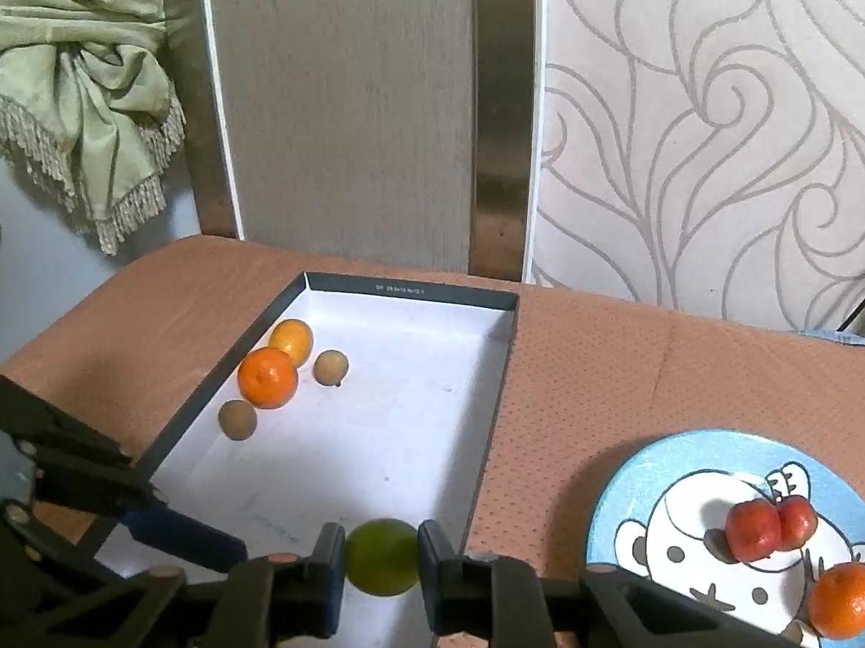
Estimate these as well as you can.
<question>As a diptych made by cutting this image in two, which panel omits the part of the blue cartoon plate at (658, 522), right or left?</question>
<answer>left</answer>
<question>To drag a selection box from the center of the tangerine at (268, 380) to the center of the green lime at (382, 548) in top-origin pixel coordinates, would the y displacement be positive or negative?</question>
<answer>positive</answer>
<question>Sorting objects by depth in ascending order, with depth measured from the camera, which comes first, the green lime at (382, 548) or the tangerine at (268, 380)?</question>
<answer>the green lime</answer>
